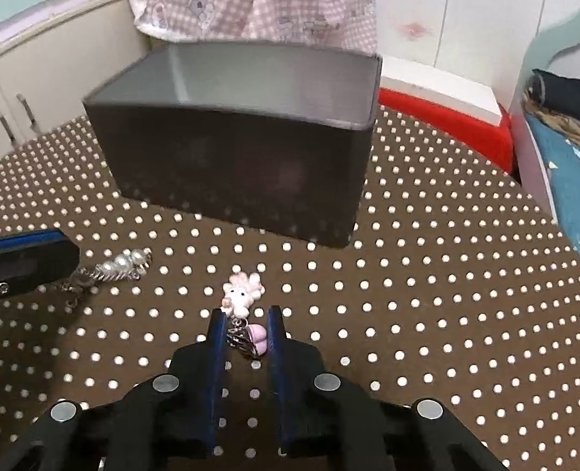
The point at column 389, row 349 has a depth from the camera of 0.130 metres.
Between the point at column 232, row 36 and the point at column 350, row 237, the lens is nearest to the point at column 350, row 237.
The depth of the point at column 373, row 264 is 0.158 metres.
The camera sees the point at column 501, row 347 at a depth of 0.129 metres.
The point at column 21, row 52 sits 0.498 metres from the camera.
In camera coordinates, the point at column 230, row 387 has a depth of 0.118 metres.
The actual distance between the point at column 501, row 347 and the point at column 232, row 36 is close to 0.793 metres.
